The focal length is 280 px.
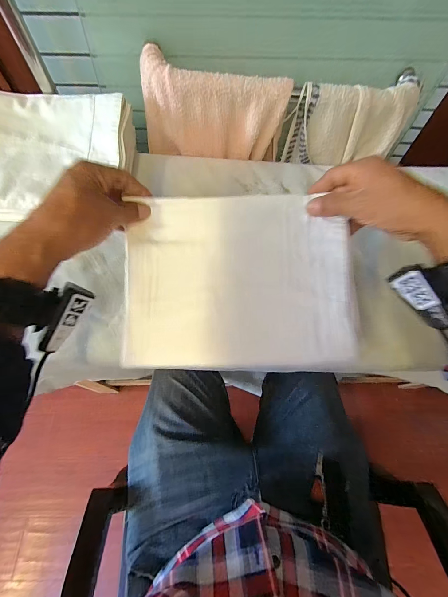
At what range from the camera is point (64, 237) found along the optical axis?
246 mm

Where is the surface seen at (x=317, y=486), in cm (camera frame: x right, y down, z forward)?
(15.0, 30.1, 44.2)

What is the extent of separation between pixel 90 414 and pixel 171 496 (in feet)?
2.320

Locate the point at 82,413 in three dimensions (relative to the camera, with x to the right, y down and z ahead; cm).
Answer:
(-51.8, 42.0, 100.9)

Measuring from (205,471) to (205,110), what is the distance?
604mm

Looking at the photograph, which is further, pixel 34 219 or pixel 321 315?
pixel 321 315

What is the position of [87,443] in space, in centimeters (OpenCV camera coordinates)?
(-49.5, 52.3, 99.9)

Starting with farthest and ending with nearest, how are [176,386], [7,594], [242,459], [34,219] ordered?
[7,594], [176,386], [242,459], [34,219]

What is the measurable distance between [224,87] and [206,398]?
1.817 feet

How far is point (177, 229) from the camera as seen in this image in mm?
328

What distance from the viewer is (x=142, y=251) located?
324 mm

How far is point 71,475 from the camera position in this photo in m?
0.967

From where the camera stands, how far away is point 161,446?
49.5 centimetres

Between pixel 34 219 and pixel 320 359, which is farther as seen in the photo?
pixel 320 359

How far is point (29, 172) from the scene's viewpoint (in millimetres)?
425

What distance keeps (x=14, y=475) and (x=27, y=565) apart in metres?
0.261

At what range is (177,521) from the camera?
1.389ft

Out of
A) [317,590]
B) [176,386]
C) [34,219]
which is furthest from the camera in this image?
[176,386]

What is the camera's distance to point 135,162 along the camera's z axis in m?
0.507

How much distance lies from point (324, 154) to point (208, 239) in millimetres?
372

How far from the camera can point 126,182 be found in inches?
12.03

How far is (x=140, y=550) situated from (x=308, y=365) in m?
0.381
